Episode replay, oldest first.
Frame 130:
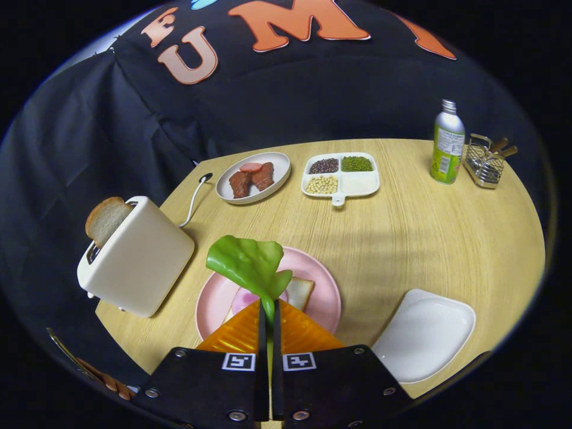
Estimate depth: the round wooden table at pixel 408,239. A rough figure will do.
26 cm
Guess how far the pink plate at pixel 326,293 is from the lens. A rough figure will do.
23 cm
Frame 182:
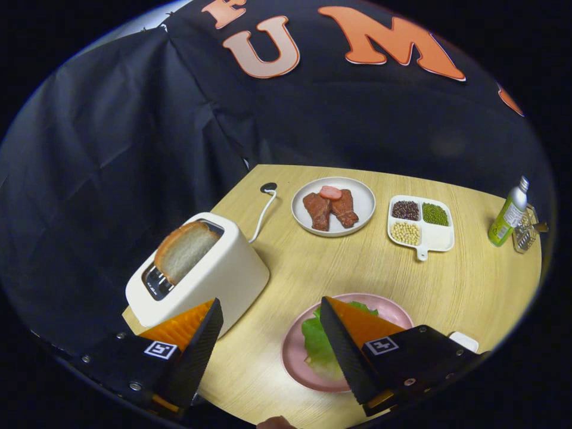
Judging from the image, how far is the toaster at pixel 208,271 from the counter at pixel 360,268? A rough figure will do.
27 cm
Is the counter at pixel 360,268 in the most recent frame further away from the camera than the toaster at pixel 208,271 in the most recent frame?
Yes
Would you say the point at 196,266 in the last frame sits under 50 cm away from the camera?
Yes
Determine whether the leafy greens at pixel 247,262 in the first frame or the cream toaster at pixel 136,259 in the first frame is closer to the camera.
The leafy greens
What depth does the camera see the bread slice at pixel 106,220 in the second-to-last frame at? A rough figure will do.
21 cm
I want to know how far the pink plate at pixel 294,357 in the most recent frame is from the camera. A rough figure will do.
22 cm
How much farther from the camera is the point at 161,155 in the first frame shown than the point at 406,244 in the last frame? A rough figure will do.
56 cm
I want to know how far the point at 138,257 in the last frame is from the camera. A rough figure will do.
73 cm
